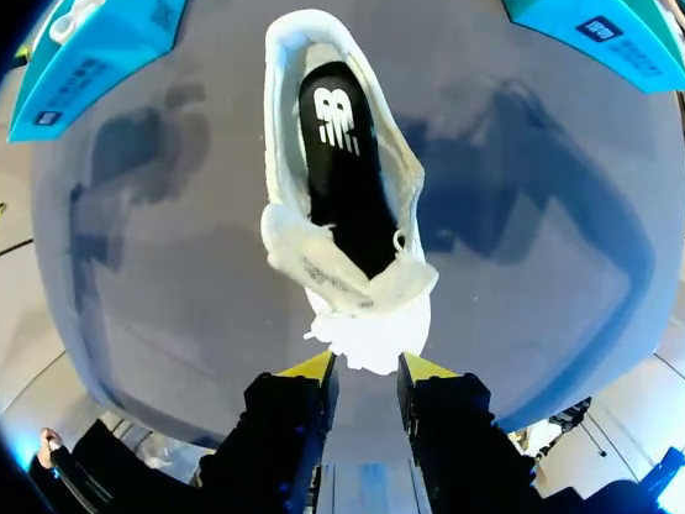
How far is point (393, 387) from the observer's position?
288 millimetres

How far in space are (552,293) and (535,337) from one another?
6.6 cm

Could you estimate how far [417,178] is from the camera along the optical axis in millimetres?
115

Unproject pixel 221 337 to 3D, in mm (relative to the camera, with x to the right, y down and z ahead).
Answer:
(-148, 96, 280)

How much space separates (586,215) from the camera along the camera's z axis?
218 mm

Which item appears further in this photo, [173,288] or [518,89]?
[173,288]

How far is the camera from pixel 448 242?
0.782 feet

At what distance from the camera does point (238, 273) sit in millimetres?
256

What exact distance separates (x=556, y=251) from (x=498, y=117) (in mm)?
171

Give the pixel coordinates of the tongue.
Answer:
[337, 271]

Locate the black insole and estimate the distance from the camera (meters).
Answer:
(342, 176), 0.191 meters

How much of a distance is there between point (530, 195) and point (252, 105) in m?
0.30

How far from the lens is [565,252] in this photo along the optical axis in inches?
9.18

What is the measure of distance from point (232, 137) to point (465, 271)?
0.27m

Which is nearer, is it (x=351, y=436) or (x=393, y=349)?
(x=393, y=349)

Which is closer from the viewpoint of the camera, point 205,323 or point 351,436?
point 205,323

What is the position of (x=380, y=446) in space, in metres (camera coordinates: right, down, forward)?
(0.052, 0.297, 0.326)

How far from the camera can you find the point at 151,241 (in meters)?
0.25

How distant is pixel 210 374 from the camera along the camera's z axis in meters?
0.30
